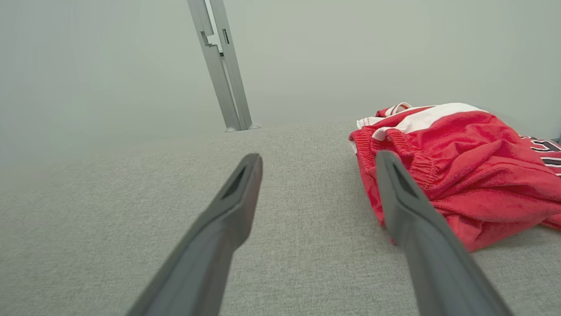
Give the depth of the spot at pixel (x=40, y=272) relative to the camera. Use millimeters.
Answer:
approximately 296 millimeters
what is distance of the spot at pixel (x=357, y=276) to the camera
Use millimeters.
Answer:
approximately 232 millimeters
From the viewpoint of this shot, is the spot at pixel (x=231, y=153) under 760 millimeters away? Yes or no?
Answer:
yes
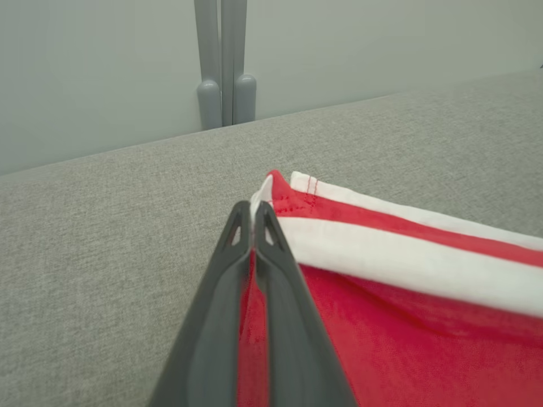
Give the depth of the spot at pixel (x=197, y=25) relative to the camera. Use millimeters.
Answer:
approximately 379 millimeters
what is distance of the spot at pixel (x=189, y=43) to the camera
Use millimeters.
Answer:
approximately 395 millimeters
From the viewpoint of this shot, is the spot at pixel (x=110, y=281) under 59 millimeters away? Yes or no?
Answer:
no
